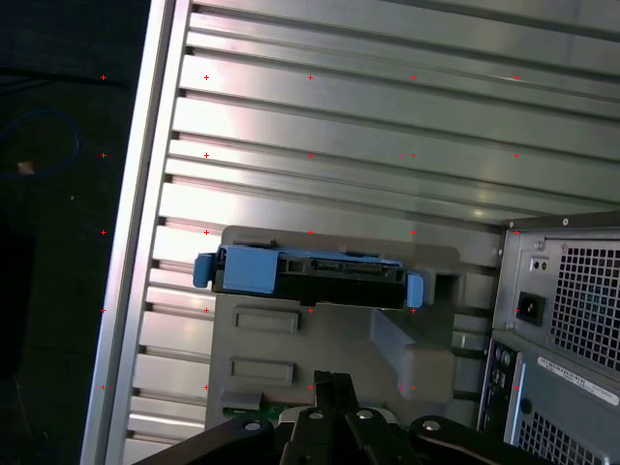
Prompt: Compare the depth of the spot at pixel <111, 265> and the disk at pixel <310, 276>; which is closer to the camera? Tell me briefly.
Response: The disk at pixel <310, 276> is nearer the lens.

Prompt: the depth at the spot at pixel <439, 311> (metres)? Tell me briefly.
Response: The depth is 0.350 m.

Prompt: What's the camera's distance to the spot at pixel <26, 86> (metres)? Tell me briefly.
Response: The spot at pixel <26, 86> sits about 1.162 m away.

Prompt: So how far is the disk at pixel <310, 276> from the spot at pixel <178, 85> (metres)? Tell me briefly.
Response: That's roughly 0.253 m.

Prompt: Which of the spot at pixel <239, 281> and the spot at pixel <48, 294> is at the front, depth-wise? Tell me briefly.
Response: The spot at pixel <239, 281>, I think.

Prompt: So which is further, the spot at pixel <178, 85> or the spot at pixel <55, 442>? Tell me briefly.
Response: Looks like the spot at pixel <55, 442>.

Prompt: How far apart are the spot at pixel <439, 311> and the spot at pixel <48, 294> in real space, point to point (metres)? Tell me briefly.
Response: Somewhere around 1.244 m.

